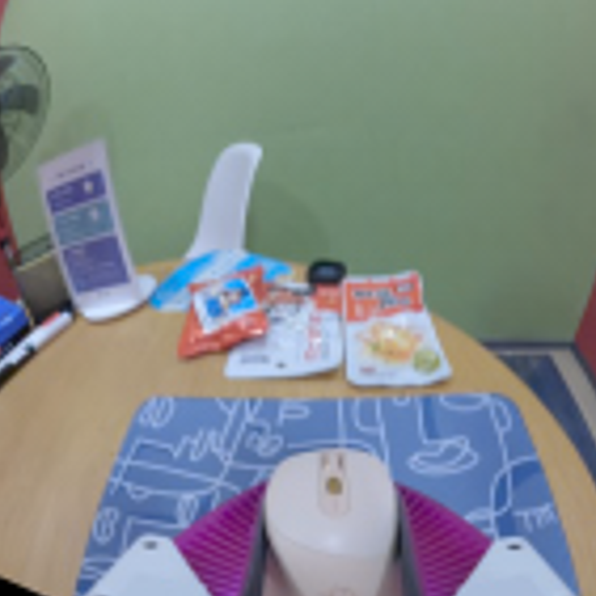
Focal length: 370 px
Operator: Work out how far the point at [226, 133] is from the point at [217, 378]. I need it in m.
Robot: 0.940
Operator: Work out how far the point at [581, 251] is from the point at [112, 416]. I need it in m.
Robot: 1.506
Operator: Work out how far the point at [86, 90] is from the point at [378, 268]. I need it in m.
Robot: 1.215
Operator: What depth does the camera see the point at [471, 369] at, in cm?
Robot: 28.3
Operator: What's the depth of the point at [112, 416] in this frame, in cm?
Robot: 26.7
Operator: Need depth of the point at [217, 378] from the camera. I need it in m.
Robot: 0.300
